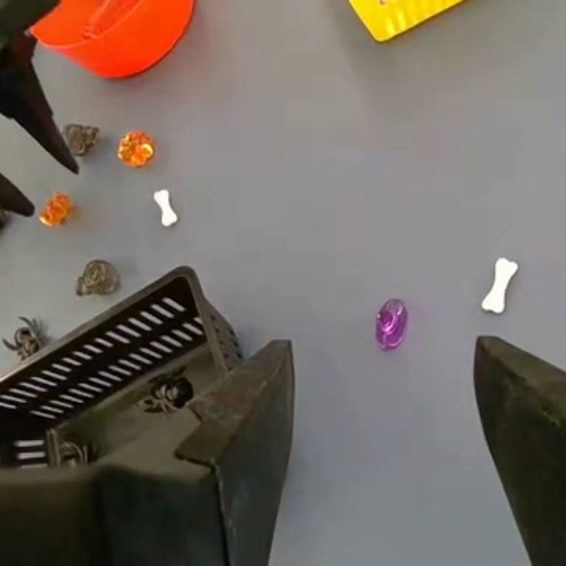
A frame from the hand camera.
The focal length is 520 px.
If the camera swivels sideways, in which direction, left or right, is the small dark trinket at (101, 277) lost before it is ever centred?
right
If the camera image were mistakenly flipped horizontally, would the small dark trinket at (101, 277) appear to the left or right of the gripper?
right
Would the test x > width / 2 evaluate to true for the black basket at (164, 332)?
no
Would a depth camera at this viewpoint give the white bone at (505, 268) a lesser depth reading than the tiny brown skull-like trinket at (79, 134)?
yes
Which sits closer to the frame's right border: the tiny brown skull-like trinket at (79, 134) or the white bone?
the white bone
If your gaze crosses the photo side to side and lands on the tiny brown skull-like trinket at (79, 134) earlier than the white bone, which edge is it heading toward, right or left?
right
